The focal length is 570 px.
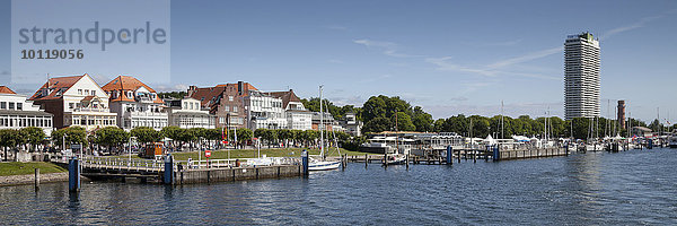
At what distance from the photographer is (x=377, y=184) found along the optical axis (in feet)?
227

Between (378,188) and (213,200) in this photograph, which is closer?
(213,200)

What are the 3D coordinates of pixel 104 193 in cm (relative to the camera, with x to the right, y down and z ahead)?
(-2398, 826, 5797)

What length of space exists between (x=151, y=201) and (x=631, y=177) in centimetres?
6259

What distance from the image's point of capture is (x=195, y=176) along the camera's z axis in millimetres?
65375

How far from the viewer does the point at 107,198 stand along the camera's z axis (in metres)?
55.0

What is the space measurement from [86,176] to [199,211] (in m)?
28.3

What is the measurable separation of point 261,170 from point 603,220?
136ft

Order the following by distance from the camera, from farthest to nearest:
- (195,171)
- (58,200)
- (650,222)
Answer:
(195,171), (58,200), (650,222)

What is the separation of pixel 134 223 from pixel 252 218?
900 cm

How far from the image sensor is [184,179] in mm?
64250

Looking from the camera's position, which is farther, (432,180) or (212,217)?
(432,180)

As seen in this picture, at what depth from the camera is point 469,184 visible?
230 feet

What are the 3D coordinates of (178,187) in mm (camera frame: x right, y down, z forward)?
(-17649, 8170, 62562)

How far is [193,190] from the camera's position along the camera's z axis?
60438 mm

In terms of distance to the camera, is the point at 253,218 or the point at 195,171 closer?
the point at 253,218

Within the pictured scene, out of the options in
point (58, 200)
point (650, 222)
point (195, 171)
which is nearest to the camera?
point (650, 222)

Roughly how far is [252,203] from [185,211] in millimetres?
6822

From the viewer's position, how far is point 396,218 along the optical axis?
46781 mm

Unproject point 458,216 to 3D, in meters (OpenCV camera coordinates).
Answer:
(10.09, 8.66, 47.50)

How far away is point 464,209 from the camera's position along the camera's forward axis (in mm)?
50969

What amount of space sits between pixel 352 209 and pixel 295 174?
1058 inches

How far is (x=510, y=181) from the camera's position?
74312 mm
